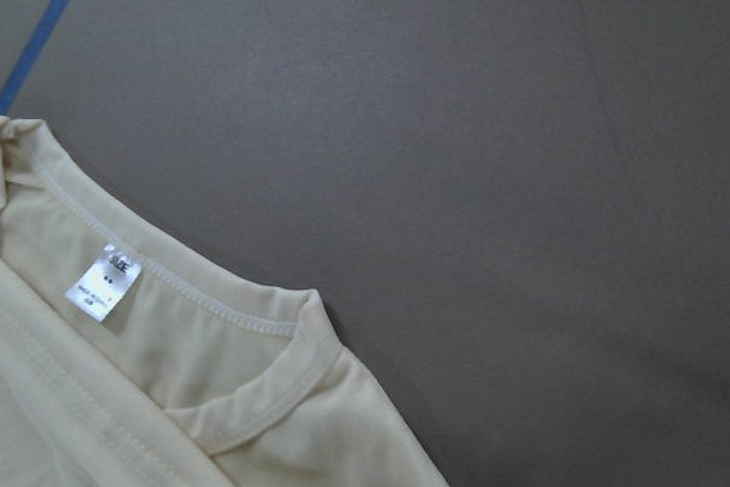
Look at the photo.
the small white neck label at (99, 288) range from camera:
0.230 meters
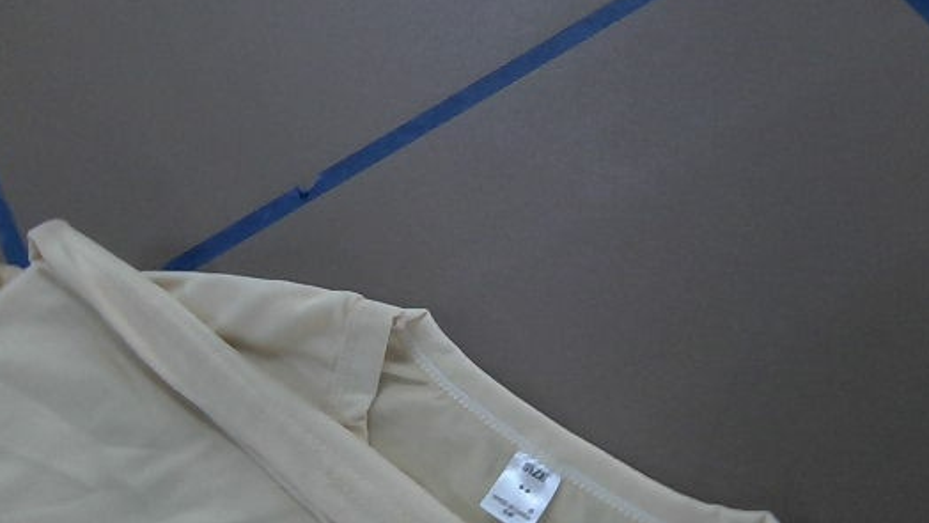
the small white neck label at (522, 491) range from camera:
0.304 meters
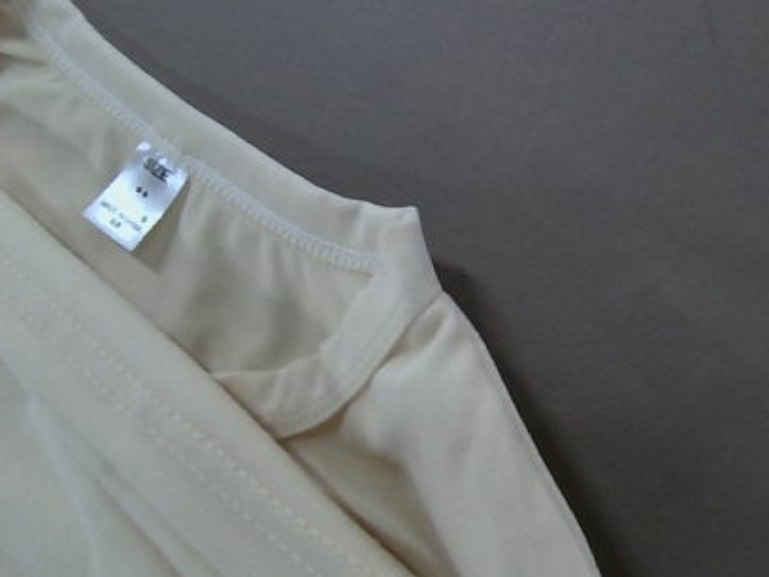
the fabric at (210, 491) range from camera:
0.196 meters
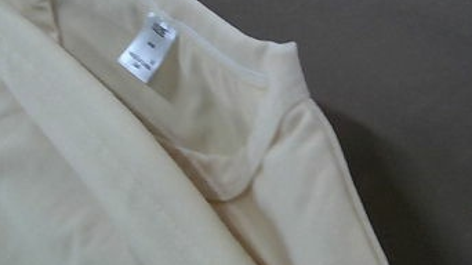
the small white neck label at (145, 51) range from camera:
0.246 meters
